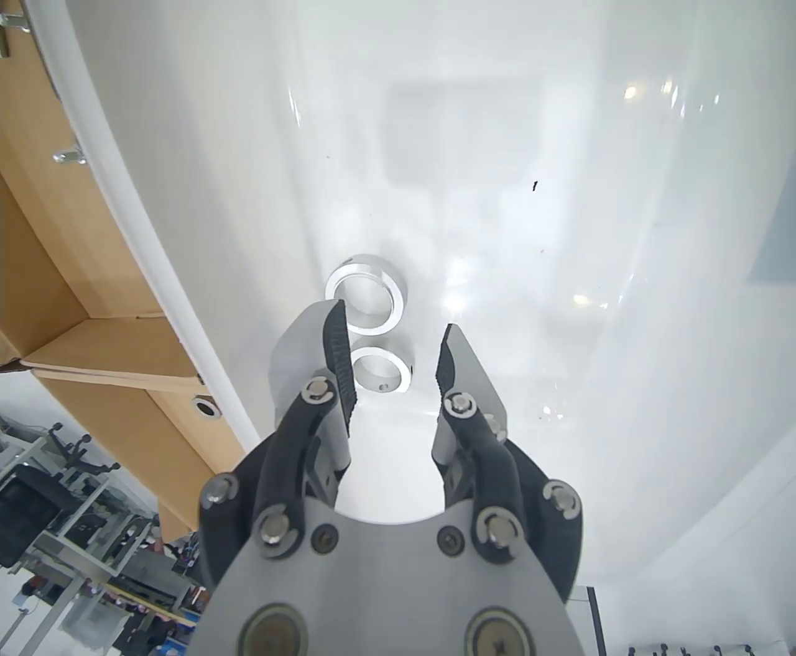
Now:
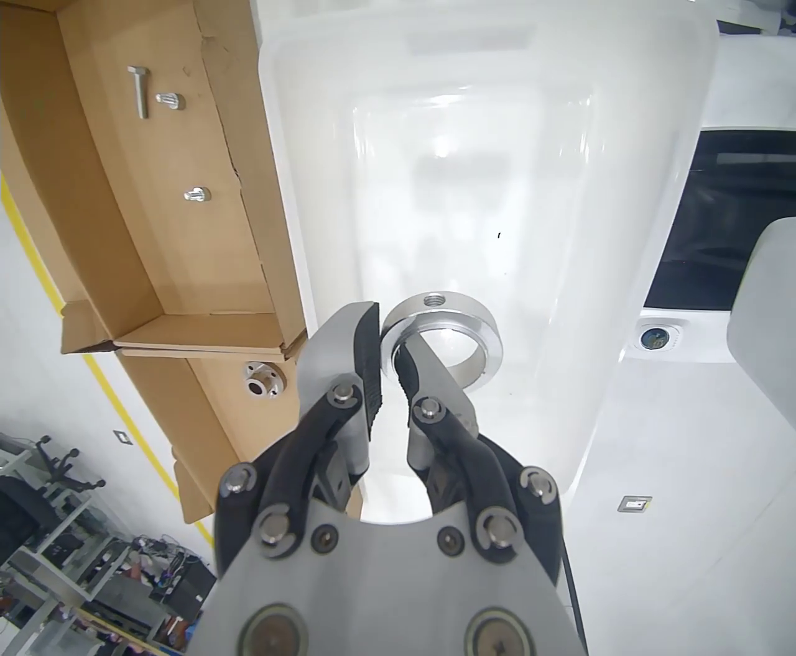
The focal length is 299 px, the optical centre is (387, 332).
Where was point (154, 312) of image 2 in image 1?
[74, 317]
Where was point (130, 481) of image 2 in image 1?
hidden
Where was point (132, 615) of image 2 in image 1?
[157, 587]
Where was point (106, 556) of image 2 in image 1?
[130, 532]
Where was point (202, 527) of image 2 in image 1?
hidden
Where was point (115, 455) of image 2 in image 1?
hidden
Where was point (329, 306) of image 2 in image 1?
[283, 304]
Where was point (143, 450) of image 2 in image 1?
hidden
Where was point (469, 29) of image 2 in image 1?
out of view
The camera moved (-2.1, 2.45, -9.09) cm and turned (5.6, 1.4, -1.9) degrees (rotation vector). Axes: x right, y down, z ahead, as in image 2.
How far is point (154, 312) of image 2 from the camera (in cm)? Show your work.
In image 1: (74, 317)
Lens distortion: too large to triangulate
Depth by eye ≈ 34.3 cm
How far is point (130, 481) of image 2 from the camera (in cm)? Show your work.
In image 1: hidden, so can't triangulate
Depth by eye ≈ 219.4 cm
